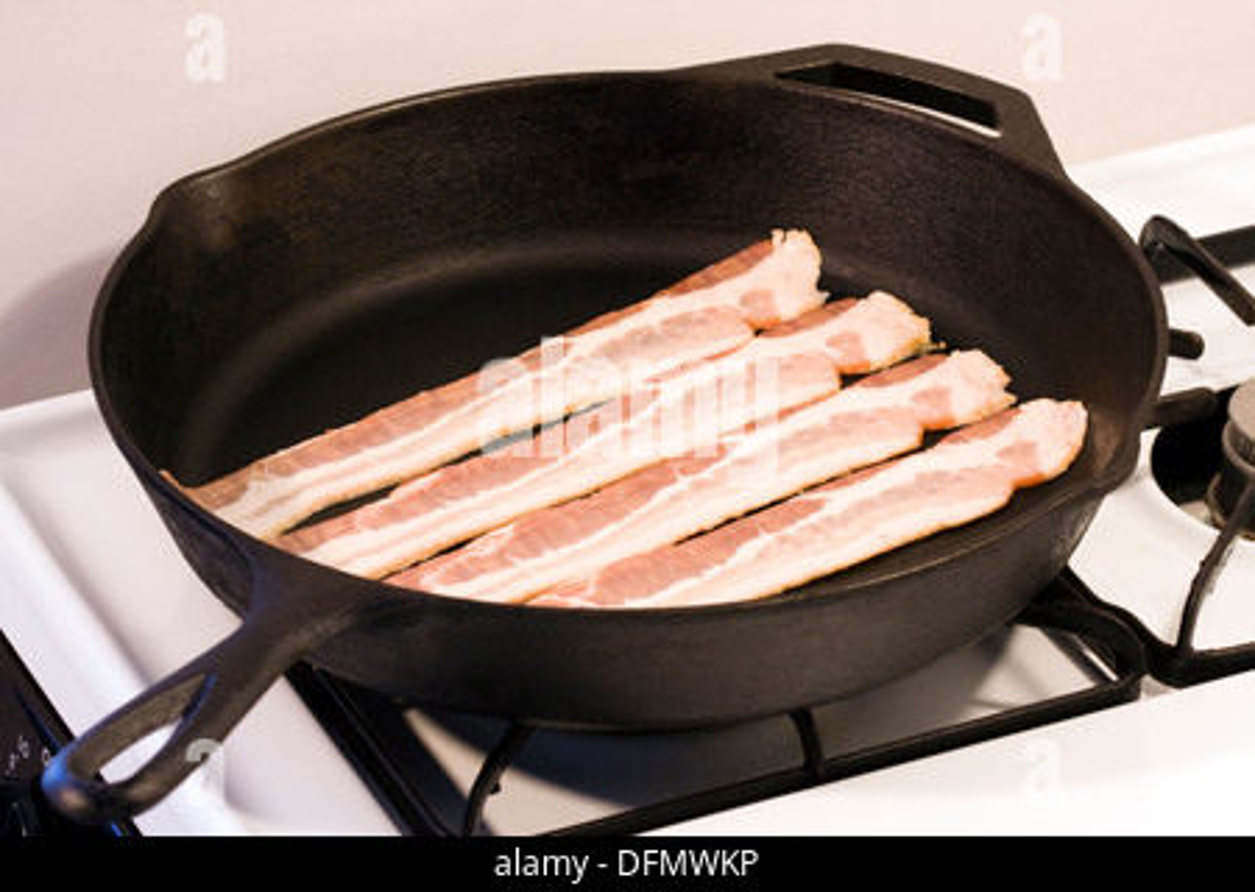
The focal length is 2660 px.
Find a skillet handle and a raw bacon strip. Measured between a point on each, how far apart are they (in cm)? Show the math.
Skillet handle: at (910, 90), depth ≈ 81.5 cm
Raw bacon strip: at (525, 388), depth ≈ 77.3 cm
Gap across the image ≈ 14.9 cm
Depth gap = 81.5 - 77.3 = 4.2 cm
Distance = sqrt(gap across the image^2 + depth gap^2) = sqrt(14.9^2 + 4.2^2) = 15.5 cm
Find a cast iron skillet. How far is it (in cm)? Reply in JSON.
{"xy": [548, 257], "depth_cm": 82.7}
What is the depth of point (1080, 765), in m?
0.665
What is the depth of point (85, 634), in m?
0.701
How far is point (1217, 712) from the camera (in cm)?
68.0
